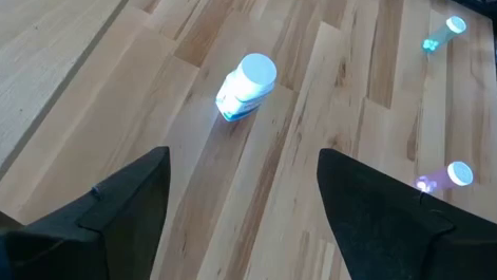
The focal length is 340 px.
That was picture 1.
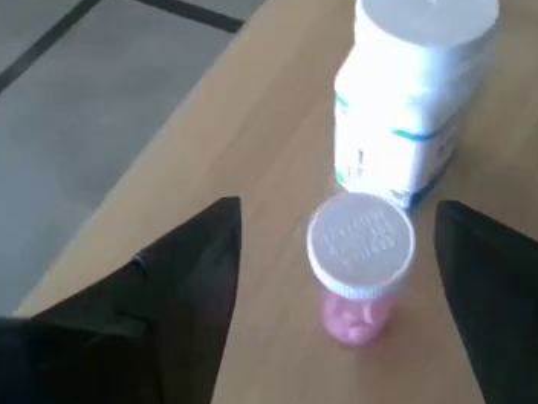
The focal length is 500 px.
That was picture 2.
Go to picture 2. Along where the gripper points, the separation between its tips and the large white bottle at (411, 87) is 3.7 cm.
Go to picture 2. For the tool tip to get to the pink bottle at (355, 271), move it 0.2 cm to the right, 1.4 cm down and 0.2 cm forward.
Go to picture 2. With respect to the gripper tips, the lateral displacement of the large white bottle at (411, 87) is 2.0 cm to the right.
